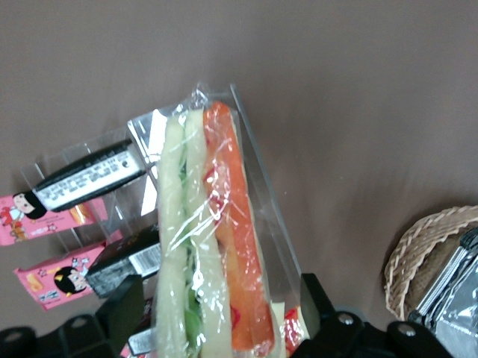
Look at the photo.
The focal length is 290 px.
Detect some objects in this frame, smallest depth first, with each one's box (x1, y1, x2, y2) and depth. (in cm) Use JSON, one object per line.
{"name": "wrapped sandwich", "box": [156, 101, 280, 358], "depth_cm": 12.5}
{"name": "pink snack packet", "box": [0, 192, 108, 245], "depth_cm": 28.5}
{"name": "pink snack packet", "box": [13, 243, 105, 310], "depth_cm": 30.4}
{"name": "woven wicker basket", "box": [385, 206, 478, 321], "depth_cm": 33.4}
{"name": "clear plastic tray", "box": [22, 85, 300, 310], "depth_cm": 33.9}

